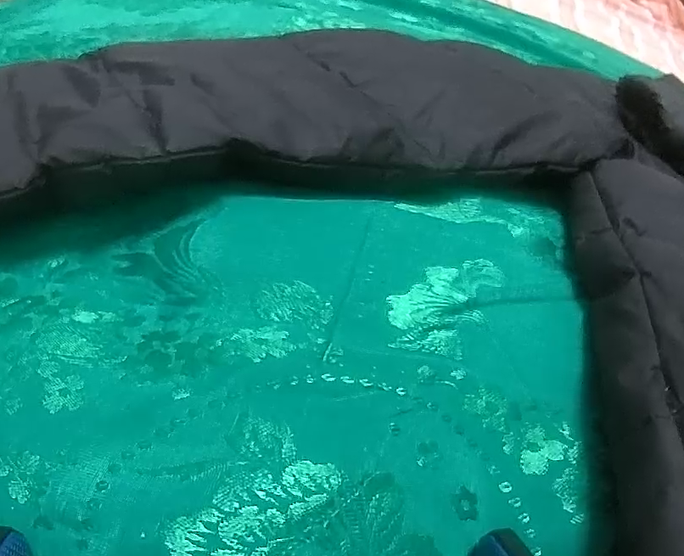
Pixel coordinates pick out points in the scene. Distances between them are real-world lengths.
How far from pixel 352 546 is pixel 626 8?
209.4cm

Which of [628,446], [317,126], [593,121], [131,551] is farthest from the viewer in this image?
[593,121]

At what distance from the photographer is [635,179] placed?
0.24 meters

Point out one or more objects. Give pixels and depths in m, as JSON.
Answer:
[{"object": "bare bedspread", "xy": [172, 418], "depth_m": 0.131}]

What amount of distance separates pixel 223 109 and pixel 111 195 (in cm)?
6.0

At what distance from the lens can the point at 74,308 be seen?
0.16 meters

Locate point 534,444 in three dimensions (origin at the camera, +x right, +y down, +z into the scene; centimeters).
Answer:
(5.8, 4.6, 14.3)

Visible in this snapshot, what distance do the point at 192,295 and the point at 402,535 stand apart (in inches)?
3.90

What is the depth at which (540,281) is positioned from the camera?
20.1 cm

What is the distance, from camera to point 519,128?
0.848 feet

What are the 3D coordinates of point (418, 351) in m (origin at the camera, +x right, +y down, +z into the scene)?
(0.024, 0.022, 0.161)

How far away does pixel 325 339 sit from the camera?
0.16m

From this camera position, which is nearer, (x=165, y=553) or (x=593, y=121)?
(x=165, y=553)

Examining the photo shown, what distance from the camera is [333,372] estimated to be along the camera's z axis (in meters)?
0.15

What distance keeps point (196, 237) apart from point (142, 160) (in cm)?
3.5

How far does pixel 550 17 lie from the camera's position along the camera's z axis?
131.5 cm

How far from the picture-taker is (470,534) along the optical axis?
0.388 ft

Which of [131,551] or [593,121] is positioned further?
[593,121]
